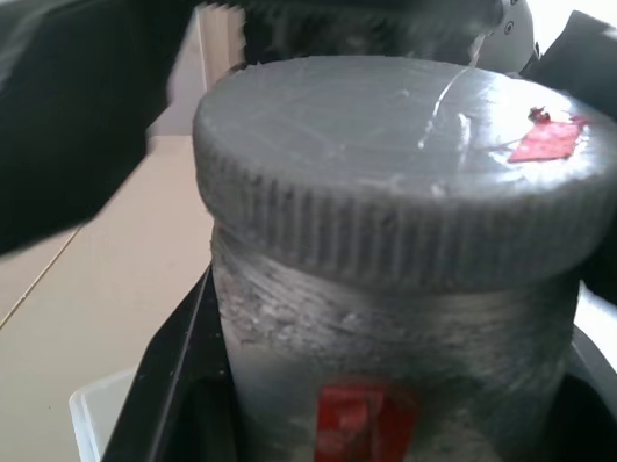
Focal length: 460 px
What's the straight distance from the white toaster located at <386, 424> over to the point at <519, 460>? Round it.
not in the image
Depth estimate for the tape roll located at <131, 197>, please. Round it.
not in the image
